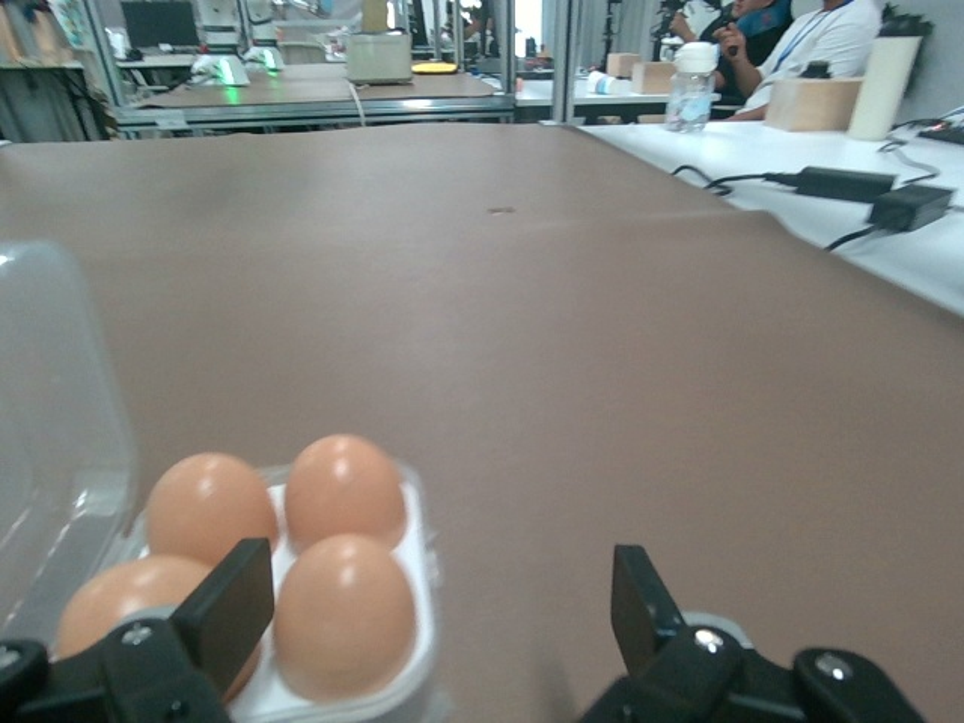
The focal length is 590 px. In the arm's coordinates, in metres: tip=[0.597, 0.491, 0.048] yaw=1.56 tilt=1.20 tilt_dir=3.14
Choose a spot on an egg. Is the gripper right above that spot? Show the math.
Egg: pixel (347, 606)
Going straight down, the gripper lands at: (455, 686)
Gap right in the picture ≈ -0.025 m
Gap up in the picture ≈ -0.015 m, after correcting for the viewing angle (in raw pixels, the point is above the landing spot)
Picture right, in the arm's axes = (cos(yaw), sin(yaw)) = (cos(1.56), sin(1.56)) = (0.011, 1.000)
Picture up, in the arm's axes = (-sin(yaw), cos(yaw)) = (-1.000, 0.011)
Move = gap right × picture right + gap up × picture up = -0.025 × (0.011, 1.000) + (-0.015) × (-1.000, 0.011) = (0.015, -0.025) m
New position = tip + move = (0.597, 0.491) + (0.015, -0.025) = (0.612, 0.466) m
Length of the move = √(0.015² + (-0.025)²) = 0.029 m
Lined up (within 0.02 m)? 0.029 ≥ 0.02, so no
